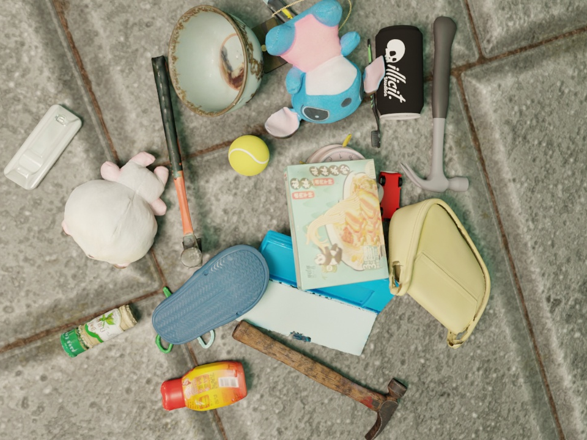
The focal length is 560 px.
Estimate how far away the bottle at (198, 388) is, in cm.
91.7
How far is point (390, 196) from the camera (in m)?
0.979
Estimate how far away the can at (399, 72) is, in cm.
95.2
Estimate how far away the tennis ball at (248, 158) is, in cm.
90.3
